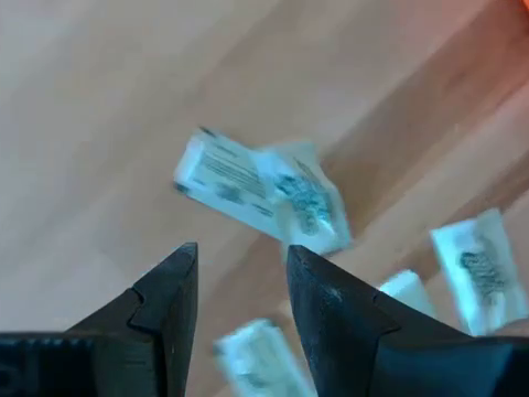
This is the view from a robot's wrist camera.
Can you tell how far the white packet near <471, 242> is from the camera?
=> About 0.187 m
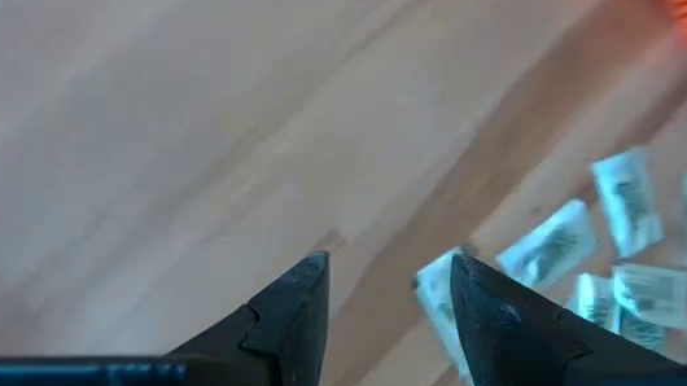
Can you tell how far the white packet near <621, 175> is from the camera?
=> About 0.249 m
